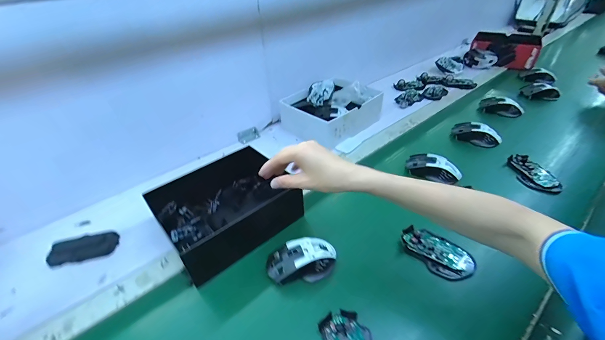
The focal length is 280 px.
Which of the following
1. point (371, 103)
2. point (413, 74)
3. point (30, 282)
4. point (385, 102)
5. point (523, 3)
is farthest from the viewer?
point (523, 3)

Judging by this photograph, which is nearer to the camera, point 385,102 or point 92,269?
point 92,269

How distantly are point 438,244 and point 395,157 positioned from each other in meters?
0.27

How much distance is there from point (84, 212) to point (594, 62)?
248.3 cm

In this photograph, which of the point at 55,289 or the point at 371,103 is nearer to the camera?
the point at 55,289

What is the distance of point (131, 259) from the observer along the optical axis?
49.0 centimetres

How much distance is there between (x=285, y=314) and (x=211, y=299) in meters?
0.12

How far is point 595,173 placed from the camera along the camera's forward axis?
59.8 centimetres

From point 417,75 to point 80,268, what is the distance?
1120 millimetres

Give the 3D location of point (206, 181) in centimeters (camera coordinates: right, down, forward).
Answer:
(-20.3, 2.5, 58.4)

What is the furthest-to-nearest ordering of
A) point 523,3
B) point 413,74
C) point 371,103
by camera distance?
point 523,3 > point 413,74 > point 371,103

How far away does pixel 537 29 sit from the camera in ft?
4.67

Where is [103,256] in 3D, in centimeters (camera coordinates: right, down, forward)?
(-35.7, 15.5, 49.6)

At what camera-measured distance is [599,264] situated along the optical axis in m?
0.24

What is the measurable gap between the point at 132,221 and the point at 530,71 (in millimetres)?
1309

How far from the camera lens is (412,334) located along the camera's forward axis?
16.76 inches

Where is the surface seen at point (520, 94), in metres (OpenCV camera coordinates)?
(0.691, -0.241, 0.877)

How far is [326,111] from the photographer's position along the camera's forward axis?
75.7cm

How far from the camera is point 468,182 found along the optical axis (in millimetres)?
755

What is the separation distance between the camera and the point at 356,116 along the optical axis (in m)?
0.74

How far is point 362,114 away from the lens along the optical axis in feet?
2.49

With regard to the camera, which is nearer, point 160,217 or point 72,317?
point 72,317

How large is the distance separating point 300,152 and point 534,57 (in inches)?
46.96
